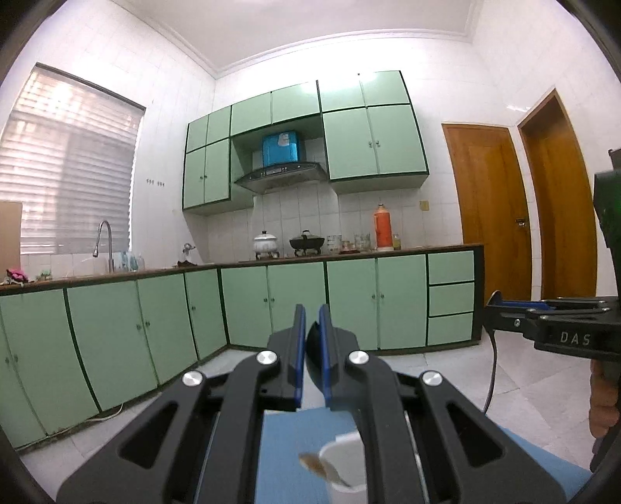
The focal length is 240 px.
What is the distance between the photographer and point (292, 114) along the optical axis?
188.8cm

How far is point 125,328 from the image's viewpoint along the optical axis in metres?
1.01

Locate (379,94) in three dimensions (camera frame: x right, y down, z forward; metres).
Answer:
(0.585, -1.400, 1.676)

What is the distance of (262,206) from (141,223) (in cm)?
127.4

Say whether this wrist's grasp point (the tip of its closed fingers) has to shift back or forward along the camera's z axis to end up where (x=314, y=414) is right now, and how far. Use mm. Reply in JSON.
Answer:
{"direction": "forward", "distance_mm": 265}

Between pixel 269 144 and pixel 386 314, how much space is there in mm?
1856

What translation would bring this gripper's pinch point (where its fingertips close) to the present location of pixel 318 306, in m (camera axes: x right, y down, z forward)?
(0.045, 0.350, 1.648)

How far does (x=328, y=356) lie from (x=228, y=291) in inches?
81.24

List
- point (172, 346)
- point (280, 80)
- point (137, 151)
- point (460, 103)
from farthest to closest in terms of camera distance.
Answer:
1. point (280, 80)
2. point (460, 103)
3. point (137, 151)
4. point (172, 346)

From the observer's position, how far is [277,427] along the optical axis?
0.35 meters

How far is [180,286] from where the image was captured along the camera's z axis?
1530 millimetres

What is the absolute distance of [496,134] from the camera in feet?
5.85

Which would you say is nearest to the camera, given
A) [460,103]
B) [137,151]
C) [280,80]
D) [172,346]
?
[172,346]

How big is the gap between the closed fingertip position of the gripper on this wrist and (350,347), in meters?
0.04

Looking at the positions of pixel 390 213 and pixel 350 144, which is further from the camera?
pixel 390 213

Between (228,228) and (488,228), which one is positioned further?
(228,228)

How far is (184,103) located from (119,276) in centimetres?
230.7

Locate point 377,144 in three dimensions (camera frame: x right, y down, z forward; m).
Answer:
(0.520, -0.886, 1.710)

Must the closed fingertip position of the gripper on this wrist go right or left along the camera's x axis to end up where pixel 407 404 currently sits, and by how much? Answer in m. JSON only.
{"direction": "right", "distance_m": 0.031}

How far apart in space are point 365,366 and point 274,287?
1835 mm

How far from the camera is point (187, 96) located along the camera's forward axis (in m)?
2.18

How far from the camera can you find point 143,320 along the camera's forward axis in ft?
3.77

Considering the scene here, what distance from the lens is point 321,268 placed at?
176.0 cm

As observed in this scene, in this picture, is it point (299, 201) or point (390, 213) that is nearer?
point (390, 213)

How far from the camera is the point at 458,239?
1.98 meters

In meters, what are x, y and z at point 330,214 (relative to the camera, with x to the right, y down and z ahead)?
(0.178, -0.401, 2.294)

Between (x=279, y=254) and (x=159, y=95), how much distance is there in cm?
227.2
